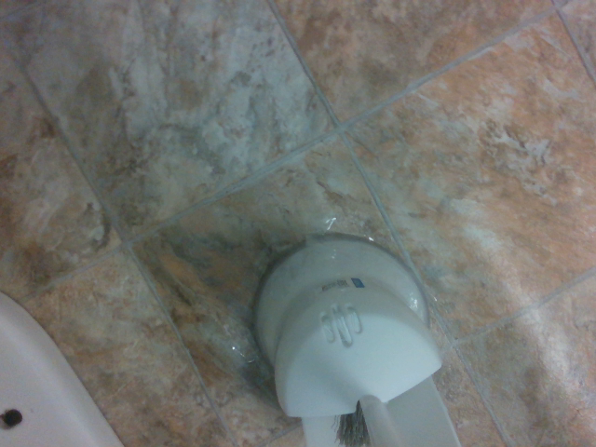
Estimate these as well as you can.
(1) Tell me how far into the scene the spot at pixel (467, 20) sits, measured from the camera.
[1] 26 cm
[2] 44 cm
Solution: 2
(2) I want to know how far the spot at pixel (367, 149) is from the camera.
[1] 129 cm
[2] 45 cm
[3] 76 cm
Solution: 2
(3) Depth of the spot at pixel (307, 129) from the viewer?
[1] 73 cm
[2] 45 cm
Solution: 2
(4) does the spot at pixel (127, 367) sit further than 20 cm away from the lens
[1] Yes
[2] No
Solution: 1
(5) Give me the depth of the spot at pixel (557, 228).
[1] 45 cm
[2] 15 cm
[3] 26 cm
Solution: 1
